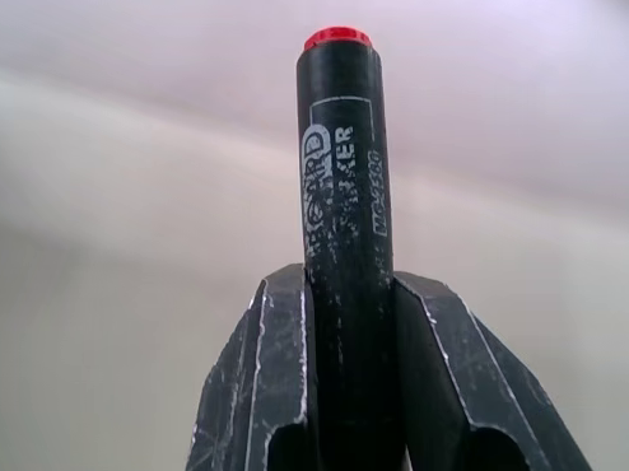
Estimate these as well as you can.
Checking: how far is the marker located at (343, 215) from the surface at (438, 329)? 27 mm.
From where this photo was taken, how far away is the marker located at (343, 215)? 87 mm.
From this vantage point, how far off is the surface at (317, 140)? 93 mm.
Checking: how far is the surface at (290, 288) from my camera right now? 82 mm.
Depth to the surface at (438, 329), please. 70 mm.
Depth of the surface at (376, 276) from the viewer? 85 mm.
